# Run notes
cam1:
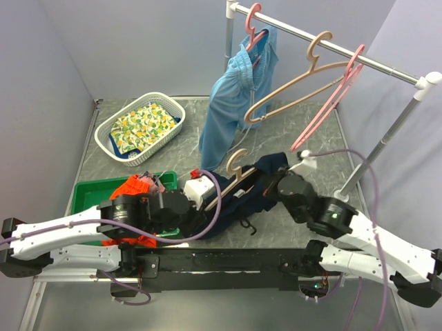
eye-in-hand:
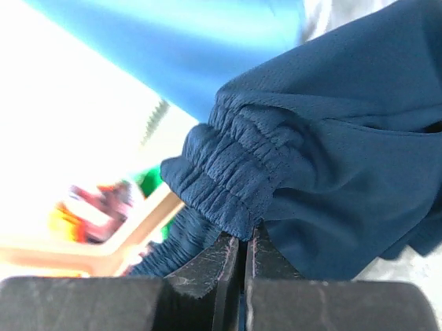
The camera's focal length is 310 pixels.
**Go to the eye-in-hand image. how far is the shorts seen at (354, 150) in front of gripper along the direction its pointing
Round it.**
2 inches ahead.

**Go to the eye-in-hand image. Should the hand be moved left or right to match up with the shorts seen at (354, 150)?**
Hmm, right.

